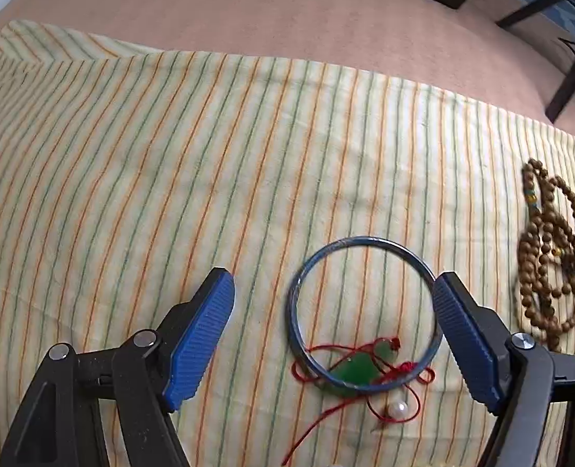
Which one is more in the foreground, the spot at pixel 164,360 or the spot at pixel 445,229?
spot at pixel 164,360
Tell which is farther away: the spot at pixel 468,398 or the spot at pixel 154,107.
spot at pixel 154,107
For this image, is the camera closer to the spot at pixel 571,131 or not, when compared with the spot at pixel 399,242? (Y/N)
N
Please tell me the depth of the spot at pixel 448,259 as seen from the camera. (Unit: cm) Leave out the unit.
14.3
Straight-line distance, the spot at pixel 468,398 to the spot at pixel 164,360, in cm? Leave out the unit.
13.3
